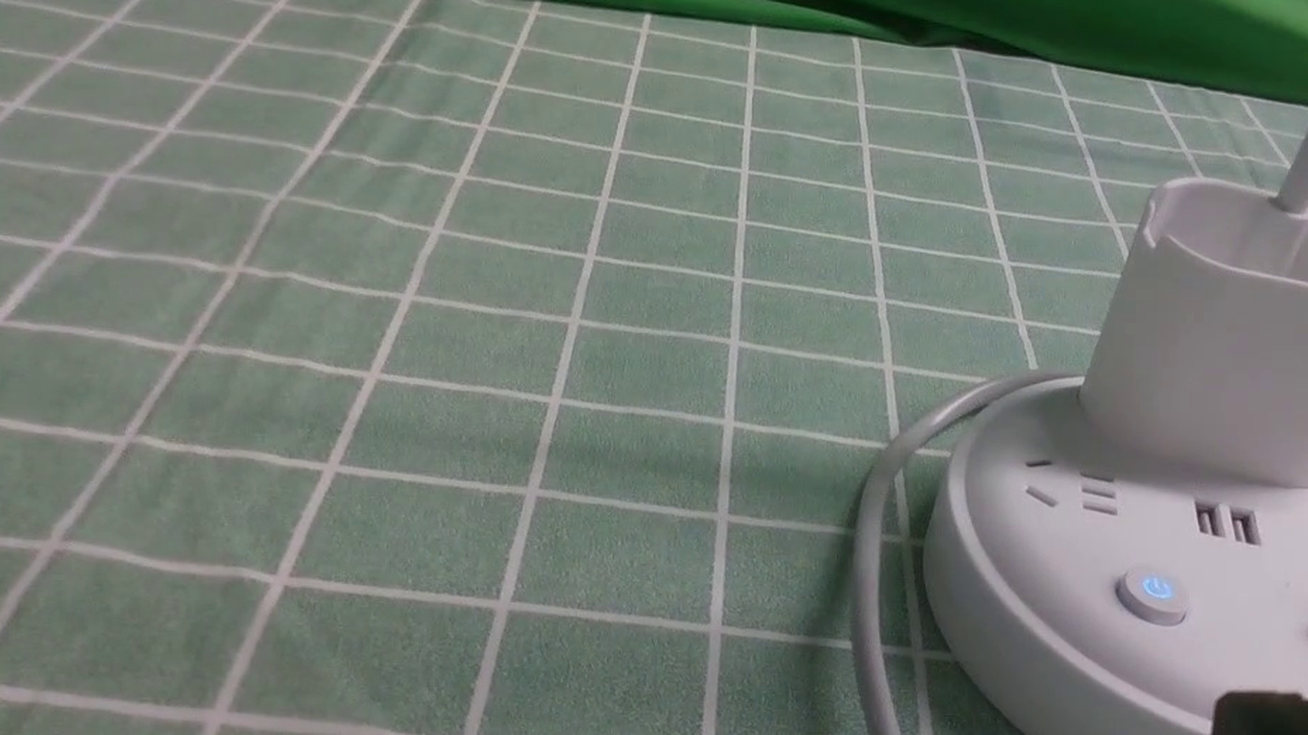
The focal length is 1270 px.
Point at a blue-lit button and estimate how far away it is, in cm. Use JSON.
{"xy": [1149, 590], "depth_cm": 28.7}
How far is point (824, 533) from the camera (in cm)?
33.8
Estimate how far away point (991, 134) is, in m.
0.575
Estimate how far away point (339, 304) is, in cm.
39.1
